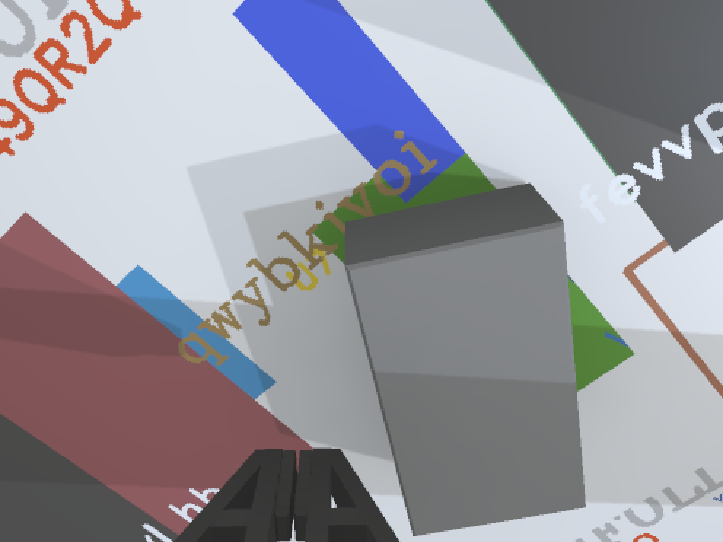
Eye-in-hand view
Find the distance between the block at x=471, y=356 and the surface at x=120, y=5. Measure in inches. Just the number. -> 3.3
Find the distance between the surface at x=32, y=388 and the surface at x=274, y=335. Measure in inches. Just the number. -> 2.2
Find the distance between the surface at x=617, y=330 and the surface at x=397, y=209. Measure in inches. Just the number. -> 2.2
